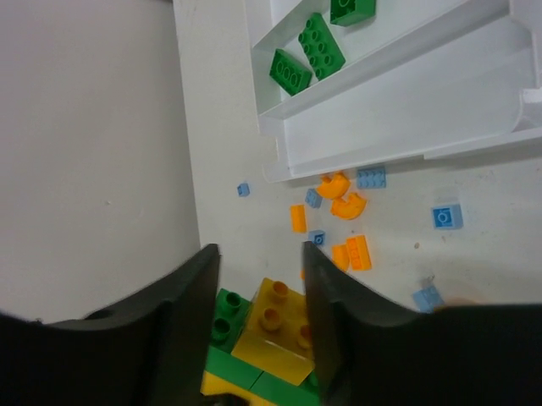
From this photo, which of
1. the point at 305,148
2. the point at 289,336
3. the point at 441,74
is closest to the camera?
the point at 289,336

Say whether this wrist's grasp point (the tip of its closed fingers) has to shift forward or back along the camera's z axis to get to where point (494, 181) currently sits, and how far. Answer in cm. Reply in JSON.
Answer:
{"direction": "forward", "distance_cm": 6.3}

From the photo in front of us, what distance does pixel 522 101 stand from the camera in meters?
0.16

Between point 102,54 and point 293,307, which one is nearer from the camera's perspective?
point 293,307

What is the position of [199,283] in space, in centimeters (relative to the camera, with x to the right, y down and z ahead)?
(-2.2, 2.3, 10.0)

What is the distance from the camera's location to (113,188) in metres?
0.70

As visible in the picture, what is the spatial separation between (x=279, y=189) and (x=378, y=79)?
191 millimetres

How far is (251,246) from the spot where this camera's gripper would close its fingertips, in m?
0.37

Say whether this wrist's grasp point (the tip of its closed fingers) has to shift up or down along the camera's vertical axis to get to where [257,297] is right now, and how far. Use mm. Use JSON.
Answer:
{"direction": "down", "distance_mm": 20}

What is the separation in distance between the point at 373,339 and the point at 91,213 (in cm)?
74.3

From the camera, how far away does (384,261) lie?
29.6 centimetres

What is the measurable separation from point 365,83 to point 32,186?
637 millimetres

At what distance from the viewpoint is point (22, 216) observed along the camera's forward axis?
24.26 inches

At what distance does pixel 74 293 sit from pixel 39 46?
1.597 ft

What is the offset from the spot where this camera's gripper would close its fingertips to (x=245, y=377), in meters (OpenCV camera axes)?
(-0.007, 0.056, -0.003)

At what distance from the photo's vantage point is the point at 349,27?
0.29 metres

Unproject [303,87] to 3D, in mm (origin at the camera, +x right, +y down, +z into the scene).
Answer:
(32, -123, 348)

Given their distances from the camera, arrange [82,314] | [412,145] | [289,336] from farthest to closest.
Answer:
1. [82,314]
2. [412,145]
3. [289,336]

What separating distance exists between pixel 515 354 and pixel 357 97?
293mm

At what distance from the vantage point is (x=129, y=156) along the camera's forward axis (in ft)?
2.37

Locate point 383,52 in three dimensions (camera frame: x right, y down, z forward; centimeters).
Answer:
(8.0, -11.1, 23.9)

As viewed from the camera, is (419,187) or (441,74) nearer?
(441,74)

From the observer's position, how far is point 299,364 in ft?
0.44

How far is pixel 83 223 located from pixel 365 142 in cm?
60.5

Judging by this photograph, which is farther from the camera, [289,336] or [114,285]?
[114,285]

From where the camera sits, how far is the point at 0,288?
0.60 m

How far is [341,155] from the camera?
32.3cm
